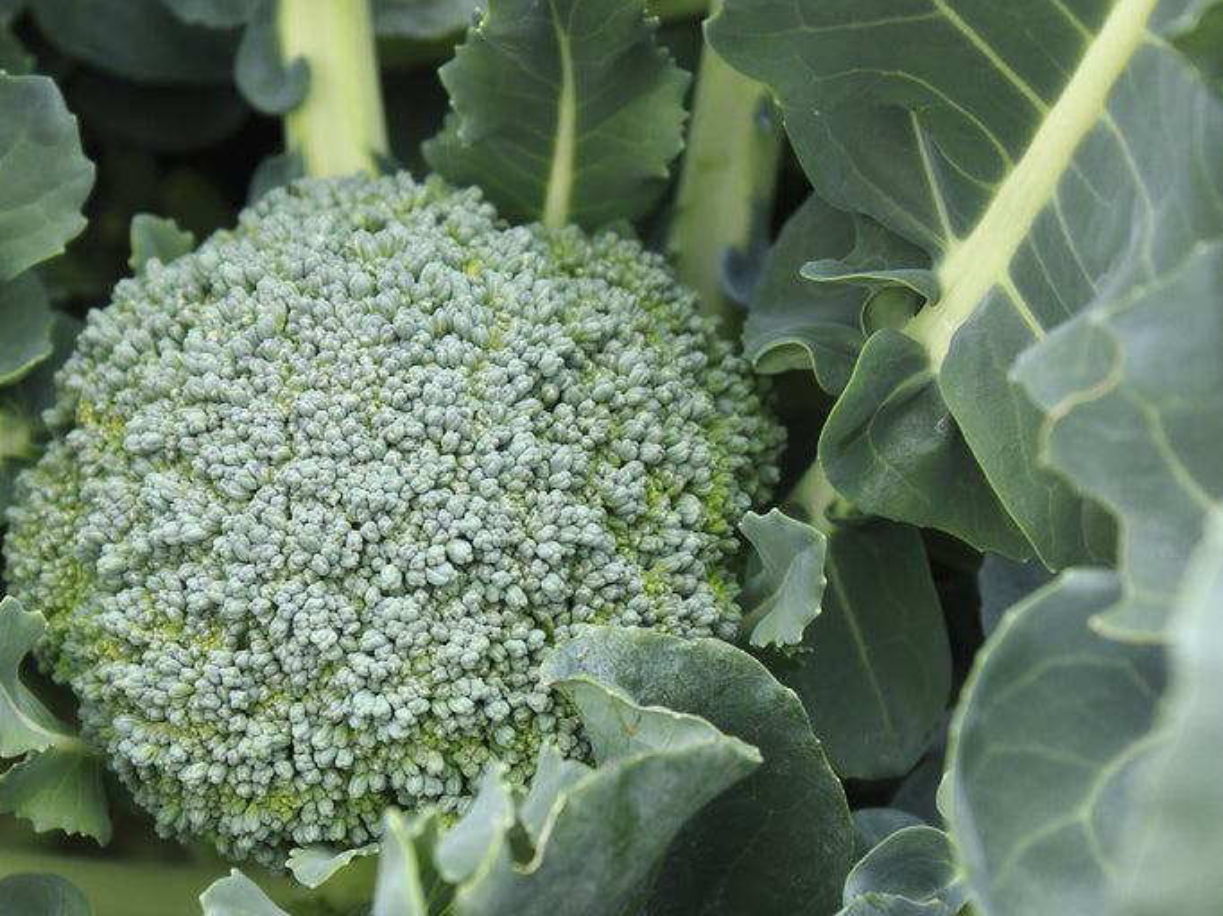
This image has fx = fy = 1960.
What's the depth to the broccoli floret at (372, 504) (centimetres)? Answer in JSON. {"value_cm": 38.2}
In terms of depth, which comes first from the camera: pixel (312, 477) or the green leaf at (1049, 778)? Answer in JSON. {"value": "green leaf at (1049, 778)"}
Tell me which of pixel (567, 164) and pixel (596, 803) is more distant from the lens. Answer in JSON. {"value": "pixel (567, 164)"}
